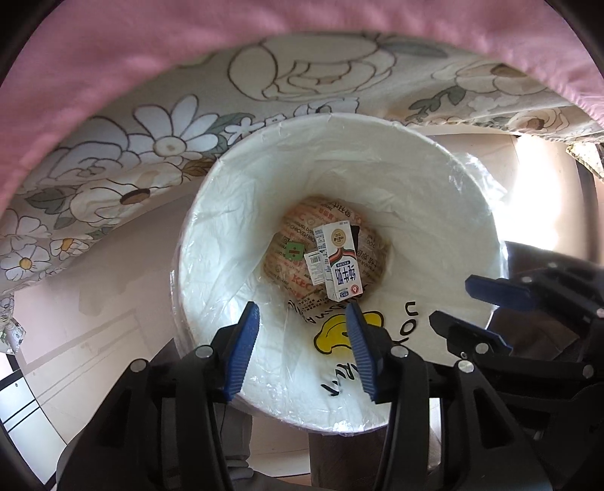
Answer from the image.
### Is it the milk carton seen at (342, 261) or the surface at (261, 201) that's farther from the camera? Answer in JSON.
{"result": "milk carton seen at (342, 261)"}

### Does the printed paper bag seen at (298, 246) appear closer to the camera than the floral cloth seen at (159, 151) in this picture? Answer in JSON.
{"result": false}

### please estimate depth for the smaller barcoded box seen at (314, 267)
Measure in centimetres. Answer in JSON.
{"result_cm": 38}

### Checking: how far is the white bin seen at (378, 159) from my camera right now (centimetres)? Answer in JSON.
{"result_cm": 17}

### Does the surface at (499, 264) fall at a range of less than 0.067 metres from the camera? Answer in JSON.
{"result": false}

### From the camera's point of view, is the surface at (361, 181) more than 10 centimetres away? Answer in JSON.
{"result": true}

